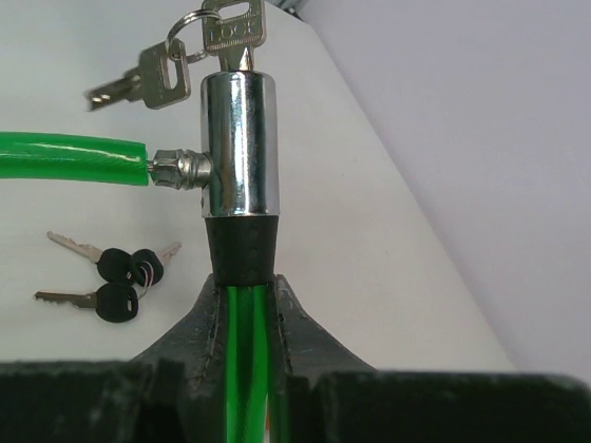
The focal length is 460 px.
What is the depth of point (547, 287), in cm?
55.7
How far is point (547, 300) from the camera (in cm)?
55.7
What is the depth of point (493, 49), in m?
0.597
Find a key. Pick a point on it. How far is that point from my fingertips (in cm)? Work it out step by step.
Where the fingertips would meet: pixel (248, 284), depth ≈ 14.9 cm
Key: pixel (232, 34), depth ≈ 12.1 cm
Forward = object depth − fingertip depth = 12.1 − 14.9 = -2.8 cm
Right of the fingertips ≈ -0.4 cm
Down from the fingertips ≈ -7.0 cm
Straight-line distance = √(forward² + right² + down²) = √((-2.8)² + (-0.4)² + (-7.0)²) = 7.5 cm
